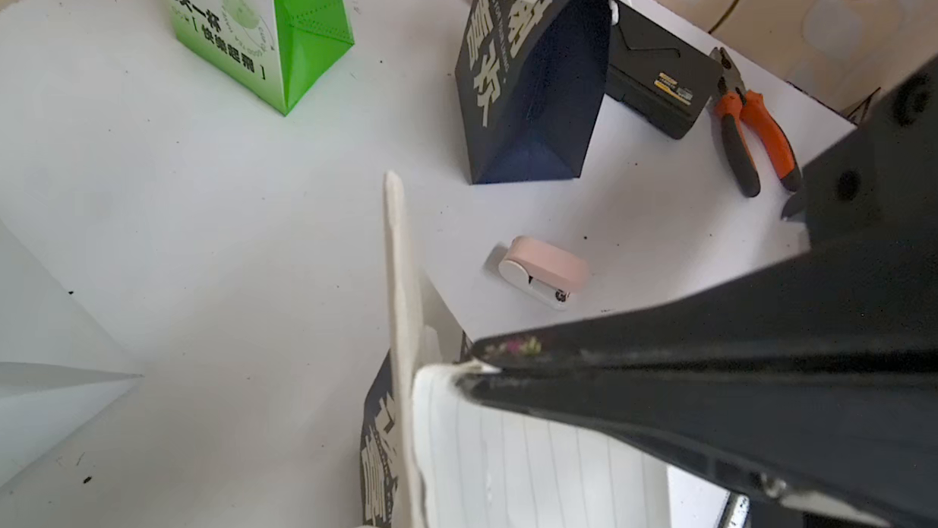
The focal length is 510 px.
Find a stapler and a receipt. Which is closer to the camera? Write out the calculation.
Stapler: pixel (543, 268), depth ≈ 38.1 cm
Receipt: pixel (554, 507), depth ≈ 13.3 cm
Comparison: 13.3 < 38.1
Answer: receipt
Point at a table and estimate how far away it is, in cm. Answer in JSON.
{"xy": [206, 229], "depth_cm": 38.7}
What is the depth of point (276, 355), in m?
0.361
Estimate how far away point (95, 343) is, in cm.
34.4
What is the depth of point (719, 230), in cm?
45.7
